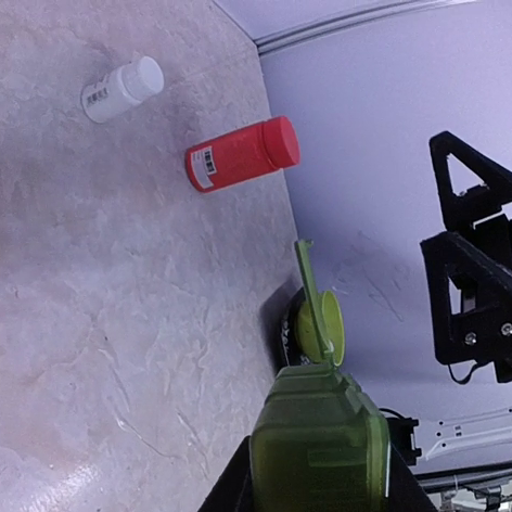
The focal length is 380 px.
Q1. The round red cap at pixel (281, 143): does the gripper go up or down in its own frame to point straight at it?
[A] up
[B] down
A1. [A]

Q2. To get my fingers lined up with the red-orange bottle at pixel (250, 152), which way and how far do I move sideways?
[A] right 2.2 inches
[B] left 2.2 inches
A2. [B]

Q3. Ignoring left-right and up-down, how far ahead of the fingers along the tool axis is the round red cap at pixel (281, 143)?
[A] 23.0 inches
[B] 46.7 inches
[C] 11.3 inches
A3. [C]

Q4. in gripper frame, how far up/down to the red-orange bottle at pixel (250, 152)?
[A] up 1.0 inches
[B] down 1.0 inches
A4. [A]

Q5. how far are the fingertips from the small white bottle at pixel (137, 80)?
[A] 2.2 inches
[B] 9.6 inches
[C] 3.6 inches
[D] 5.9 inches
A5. [B]

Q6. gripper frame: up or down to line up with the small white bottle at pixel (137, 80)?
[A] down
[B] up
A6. [B]

